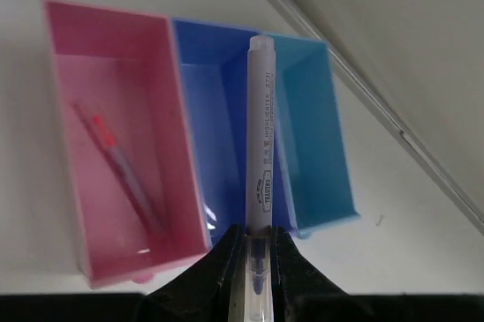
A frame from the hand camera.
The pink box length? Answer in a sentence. From one end to the other, the pink box is roughly 16.7 cm.
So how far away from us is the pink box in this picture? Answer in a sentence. The pink box lies at roughly 27.4 cm from the camera.
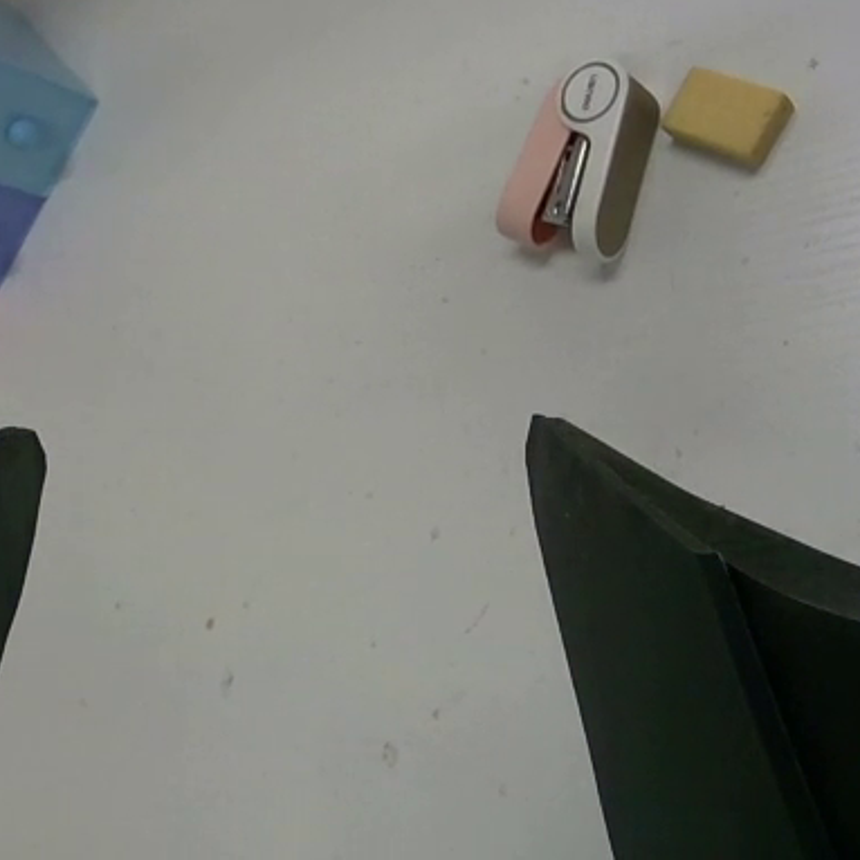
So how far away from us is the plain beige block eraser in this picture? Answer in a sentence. The plain beige block eraser lies at roughly 27.5 cm from the camera.
